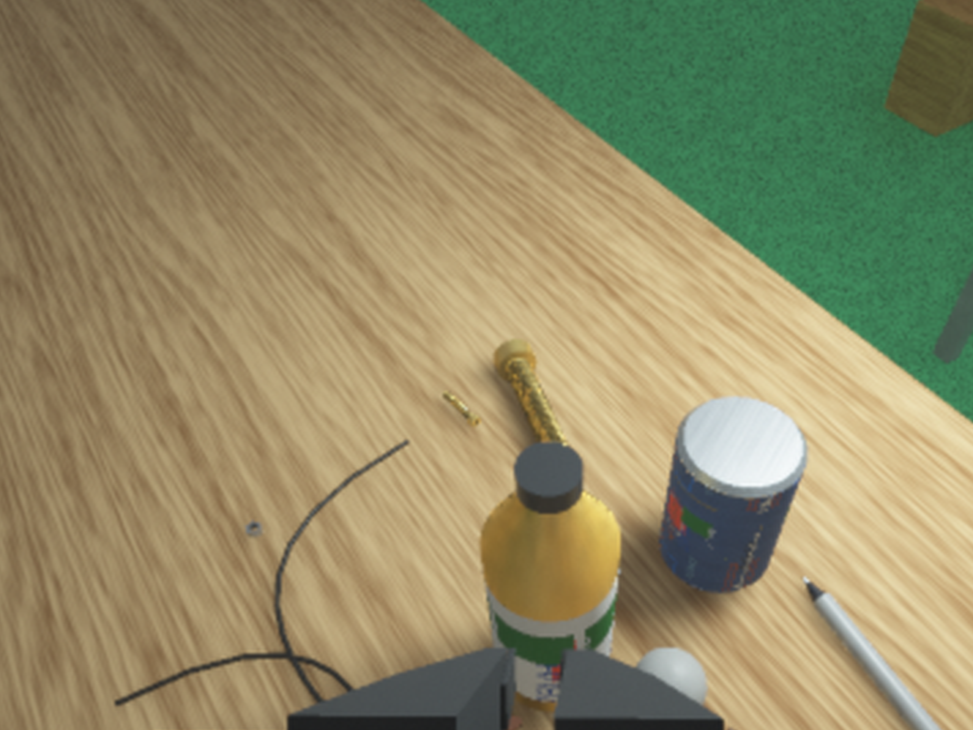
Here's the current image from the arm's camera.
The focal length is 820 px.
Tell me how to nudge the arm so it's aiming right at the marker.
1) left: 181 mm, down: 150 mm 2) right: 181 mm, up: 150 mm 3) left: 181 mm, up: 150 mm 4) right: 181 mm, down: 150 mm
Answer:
4
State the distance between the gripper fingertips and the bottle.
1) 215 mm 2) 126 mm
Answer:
1
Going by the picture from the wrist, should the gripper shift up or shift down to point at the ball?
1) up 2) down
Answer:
2
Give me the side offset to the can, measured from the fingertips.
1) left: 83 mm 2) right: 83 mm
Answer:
2
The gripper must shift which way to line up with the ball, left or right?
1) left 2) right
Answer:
2
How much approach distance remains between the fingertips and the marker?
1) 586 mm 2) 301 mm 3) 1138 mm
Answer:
2
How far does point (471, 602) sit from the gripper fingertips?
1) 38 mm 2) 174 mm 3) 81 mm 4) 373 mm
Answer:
4
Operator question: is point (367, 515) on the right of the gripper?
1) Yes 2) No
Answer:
2
